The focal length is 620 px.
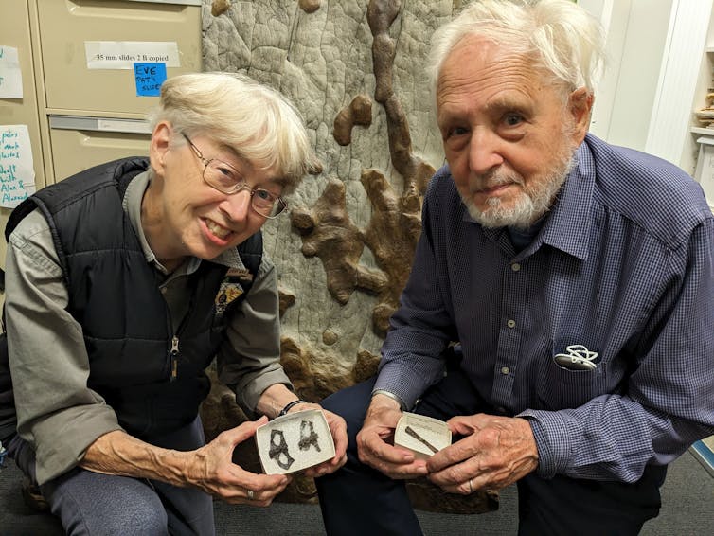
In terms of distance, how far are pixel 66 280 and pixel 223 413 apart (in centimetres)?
115

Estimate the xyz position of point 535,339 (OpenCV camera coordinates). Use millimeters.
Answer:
(399, 160, 1378)

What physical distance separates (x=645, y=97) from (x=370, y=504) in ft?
7.03

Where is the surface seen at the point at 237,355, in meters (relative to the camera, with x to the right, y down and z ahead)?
(-0.32, 0.24, 1.66)

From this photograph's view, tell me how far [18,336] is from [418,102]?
137 cm

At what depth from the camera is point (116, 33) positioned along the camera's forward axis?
2.12 m

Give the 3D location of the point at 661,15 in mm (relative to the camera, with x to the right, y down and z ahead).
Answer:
(1250, -1036, 2533)

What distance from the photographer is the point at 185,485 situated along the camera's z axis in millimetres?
1315

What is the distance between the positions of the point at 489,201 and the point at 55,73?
1681 millimetres

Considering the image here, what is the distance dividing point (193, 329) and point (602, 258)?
0.94m

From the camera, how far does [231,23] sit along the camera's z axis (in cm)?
202

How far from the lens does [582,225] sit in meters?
1.31

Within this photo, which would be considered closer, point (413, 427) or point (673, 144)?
point (413, 427)

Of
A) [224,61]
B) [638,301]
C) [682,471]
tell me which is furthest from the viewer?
[682,471]

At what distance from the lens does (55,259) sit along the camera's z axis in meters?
1.26

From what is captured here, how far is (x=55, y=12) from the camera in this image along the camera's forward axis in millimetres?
2104

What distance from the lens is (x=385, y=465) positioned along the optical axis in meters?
1.38

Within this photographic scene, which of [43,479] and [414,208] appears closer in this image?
[43,479]

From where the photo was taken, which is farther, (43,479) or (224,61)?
(224,61)

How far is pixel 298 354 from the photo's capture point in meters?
2.29

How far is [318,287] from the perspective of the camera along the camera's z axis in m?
2.24

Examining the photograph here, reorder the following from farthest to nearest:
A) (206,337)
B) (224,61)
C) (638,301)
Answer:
(224,61)
(206,337)
(638,301)

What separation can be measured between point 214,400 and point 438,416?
1.02 m
